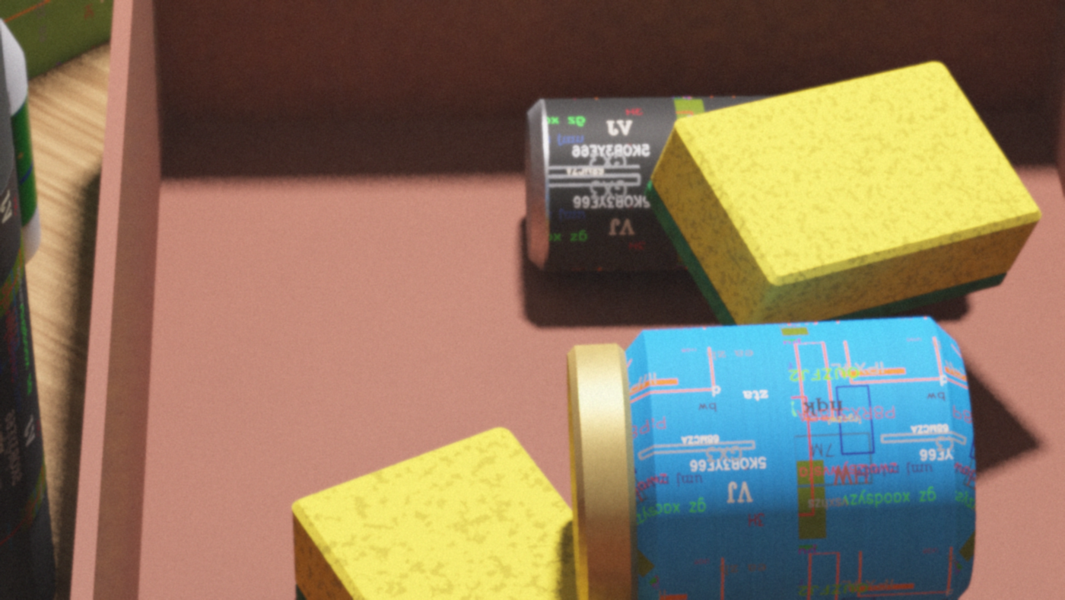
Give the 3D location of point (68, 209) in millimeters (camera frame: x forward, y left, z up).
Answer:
(1126, 148, 29)

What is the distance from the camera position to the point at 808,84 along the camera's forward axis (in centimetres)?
115.6

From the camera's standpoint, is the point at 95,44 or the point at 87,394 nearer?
the point at 87,394

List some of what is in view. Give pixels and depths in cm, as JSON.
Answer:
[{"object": "jar", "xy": [773, 464], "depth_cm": 88.9}]

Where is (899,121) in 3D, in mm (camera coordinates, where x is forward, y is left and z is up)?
(1029, -107, 52)

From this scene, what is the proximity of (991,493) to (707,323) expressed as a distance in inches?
4.27

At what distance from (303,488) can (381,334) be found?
7.0 centimetres

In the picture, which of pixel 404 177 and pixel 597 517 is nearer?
pixel 597 517

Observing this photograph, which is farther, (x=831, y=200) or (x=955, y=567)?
(x=831, y=200)

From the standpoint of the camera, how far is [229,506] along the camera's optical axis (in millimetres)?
1023

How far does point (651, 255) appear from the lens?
108.0 centimetres

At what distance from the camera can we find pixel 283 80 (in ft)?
3.76

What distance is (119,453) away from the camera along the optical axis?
3.053 feet

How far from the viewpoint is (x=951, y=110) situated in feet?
3.40

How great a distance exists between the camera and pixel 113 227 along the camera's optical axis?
93.5 centimetres

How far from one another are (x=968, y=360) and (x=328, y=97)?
22.9cm

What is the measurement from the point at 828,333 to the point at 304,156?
0.28 meters

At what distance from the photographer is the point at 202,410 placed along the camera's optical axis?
3.455ft
